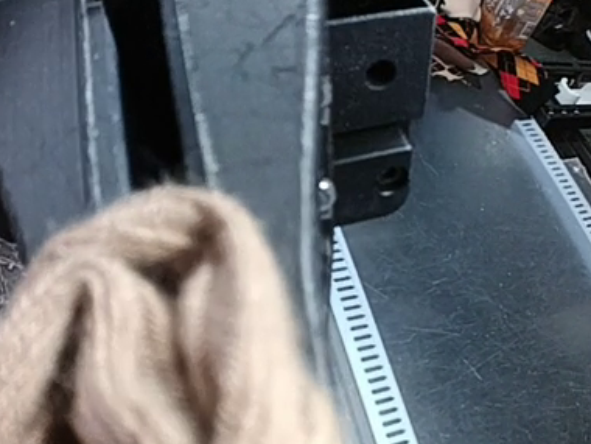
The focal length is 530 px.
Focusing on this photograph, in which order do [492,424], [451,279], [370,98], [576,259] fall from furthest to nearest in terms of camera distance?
[576,259] > [451,279] > [492,424] > [370,98]

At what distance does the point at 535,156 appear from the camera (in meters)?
0.70

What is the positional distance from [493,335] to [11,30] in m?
0.54

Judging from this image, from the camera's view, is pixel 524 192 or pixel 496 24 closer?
pixel 524 192

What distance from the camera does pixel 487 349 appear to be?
1.690ft

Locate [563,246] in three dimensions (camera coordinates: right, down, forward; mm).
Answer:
(337, 34, 613)

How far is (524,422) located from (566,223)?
284 mm

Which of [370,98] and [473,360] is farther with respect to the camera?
[473,360]

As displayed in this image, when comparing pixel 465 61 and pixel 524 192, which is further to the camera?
pixel 465 61

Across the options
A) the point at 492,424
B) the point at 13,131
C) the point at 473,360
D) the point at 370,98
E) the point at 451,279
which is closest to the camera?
the point at 13,131

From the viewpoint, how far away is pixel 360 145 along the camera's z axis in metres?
0.10

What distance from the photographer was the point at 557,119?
0.74 metres

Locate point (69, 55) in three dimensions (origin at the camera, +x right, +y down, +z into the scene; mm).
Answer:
(-29, -21, 63)

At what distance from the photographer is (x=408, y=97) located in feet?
0.34

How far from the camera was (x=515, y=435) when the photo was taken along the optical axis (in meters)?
0.47

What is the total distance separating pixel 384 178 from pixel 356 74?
0.98 inches

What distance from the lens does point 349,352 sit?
0.49 m

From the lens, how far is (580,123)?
29.99 inches

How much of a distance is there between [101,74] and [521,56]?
81.3 cm

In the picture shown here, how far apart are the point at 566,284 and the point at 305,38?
61.9 cm

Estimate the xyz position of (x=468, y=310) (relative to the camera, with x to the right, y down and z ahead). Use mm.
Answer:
(182, 94, 539)

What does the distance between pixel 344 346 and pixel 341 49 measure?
0.44 m

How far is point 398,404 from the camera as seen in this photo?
0.47 m
